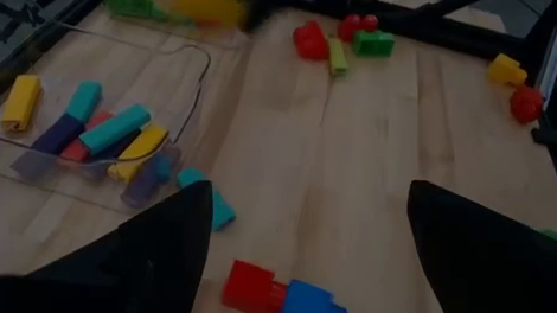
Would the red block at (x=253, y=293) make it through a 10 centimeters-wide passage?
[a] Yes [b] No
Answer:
[a]
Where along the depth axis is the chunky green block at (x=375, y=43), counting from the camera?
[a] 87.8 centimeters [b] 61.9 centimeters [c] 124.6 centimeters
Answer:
[b]
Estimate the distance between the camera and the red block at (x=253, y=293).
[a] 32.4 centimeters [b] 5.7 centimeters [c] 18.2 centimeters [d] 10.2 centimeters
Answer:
[a]
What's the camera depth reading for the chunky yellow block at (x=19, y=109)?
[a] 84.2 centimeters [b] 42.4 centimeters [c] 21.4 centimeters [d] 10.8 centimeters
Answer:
[b]
